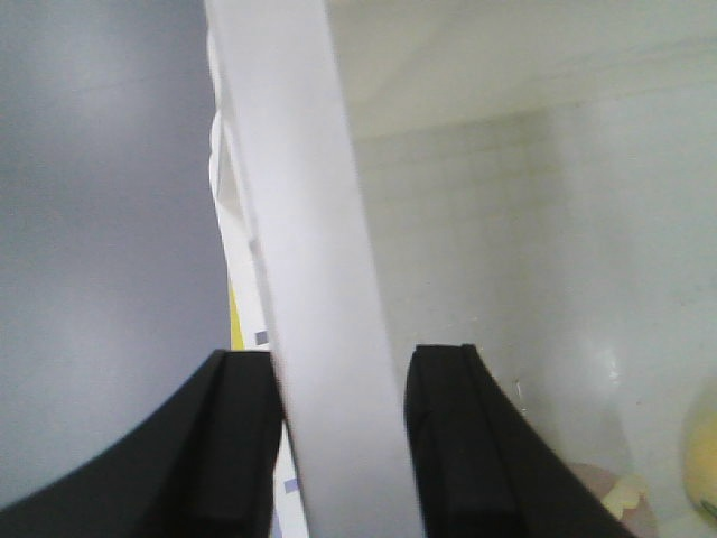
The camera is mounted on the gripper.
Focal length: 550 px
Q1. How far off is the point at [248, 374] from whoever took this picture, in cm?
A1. I'd estimate 10.0 cm.

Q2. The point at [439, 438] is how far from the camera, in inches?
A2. Approximately 3.2 in.

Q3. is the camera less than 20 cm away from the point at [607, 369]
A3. Nope

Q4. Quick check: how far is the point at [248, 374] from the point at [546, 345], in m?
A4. Estimated: 0.262 m.

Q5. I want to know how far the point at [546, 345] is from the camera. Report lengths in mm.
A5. Depth: 323 mm.

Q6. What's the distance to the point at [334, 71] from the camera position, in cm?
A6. The point at [334, 71] sits about 8.5 cm away.

